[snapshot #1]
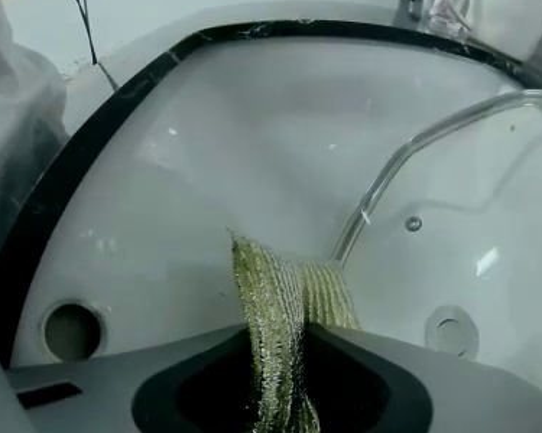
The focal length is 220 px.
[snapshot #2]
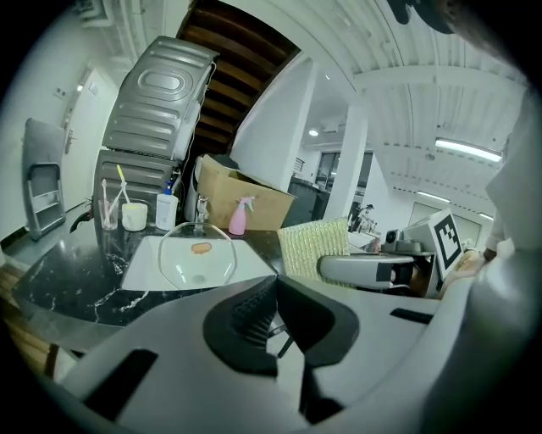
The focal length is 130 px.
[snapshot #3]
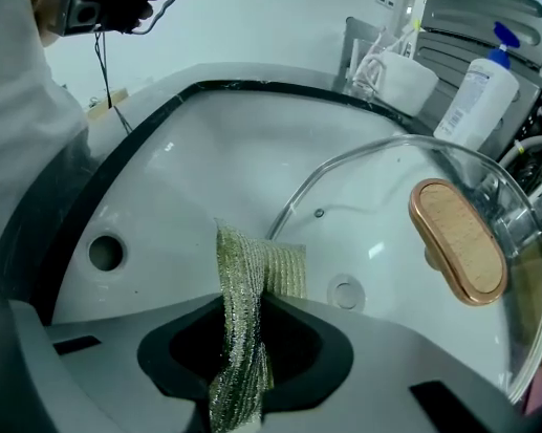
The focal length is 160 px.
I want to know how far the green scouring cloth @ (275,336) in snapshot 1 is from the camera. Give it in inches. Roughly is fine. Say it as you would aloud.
four inches
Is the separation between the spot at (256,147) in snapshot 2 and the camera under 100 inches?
yes
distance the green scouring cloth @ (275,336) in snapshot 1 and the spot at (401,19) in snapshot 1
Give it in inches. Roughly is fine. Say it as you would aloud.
thirteen inches
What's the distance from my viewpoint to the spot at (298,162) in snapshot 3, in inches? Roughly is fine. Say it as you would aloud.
nine inches
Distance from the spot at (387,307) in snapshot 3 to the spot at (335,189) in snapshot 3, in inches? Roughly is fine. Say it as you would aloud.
seven inches
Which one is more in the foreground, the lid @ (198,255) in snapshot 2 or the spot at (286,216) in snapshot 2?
the lid @ (198,255) in snapshot 2
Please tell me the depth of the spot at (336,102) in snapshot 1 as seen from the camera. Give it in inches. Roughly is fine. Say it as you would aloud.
seven inches
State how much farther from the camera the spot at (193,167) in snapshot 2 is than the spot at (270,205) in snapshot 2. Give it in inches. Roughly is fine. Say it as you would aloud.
twenty-eight inches
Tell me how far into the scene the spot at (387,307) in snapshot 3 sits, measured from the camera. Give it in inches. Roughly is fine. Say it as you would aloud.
seven inches
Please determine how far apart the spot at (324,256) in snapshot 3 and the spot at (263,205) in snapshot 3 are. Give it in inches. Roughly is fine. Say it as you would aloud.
four inches
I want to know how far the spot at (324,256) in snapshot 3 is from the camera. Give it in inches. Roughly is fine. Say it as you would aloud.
eight inches
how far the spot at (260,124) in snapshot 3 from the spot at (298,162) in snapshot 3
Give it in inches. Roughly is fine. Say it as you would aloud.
three inches
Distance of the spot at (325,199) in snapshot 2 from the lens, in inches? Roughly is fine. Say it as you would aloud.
sixty-eight inches
